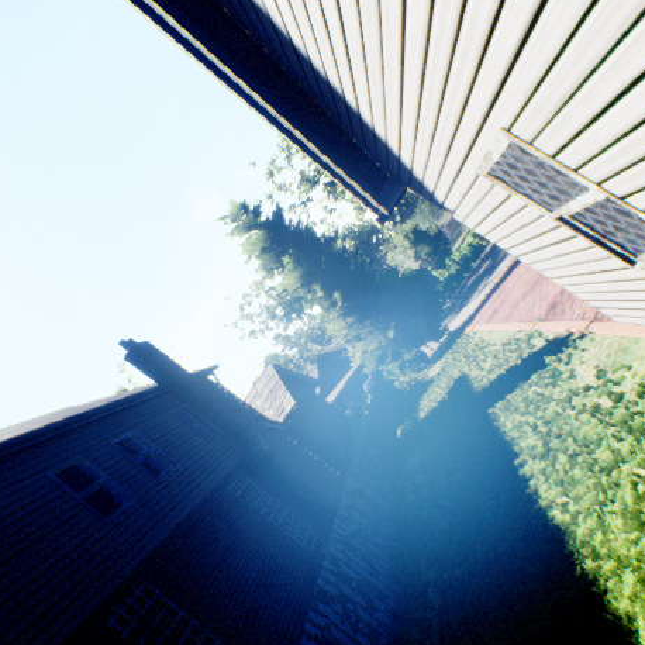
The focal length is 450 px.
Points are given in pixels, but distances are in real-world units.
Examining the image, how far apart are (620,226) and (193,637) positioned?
8813 mm

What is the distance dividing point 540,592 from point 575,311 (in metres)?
5.62

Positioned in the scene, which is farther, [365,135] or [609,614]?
[365,135]

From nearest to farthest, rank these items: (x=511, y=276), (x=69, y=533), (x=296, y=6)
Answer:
(x=296, y=6) → (x=69, y=533) → (x=511, y=276)

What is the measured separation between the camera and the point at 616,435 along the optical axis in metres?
4.23

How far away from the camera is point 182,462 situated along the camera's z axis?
1142 centimetres

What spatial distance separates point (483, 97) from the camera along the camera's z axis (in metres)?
2.91

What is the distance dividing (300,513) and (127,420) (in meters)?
5.50

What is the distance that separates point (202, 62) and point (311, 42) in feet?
4.14

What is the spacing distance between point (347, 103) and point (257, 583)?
912 centimetres

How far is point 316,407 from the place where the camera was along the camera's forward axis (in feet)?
72.6

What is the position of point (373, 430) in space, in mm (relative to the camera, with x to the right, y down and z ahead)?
(1491, 3224, 13234)

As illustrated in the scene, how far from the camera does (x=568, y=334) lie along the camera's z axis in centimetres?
752

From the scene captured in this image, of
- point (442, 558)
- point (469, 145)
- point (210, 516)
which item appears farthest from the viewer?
point (210, 516)

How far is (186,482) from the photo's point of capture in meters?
10.8

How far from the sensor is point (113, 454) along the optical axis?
33.1ft

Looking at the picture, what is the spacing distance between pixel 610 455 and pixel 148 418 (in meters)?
11.2

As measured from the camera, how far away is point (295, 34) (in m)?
3.79

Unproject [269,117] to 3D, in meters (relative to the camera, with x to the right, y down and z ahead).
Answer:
(-0.59, -2.20, 4.99)

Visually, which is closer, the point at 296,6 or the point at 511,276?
the point at 296,6

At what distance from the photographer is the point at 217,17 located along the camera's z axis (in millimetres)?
4287

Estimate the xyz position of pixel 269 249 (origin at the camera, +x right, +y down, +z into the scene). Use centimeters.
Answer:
(-301, -397, 2537)

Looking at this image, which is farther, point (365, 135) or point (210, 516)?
point (210, 516)
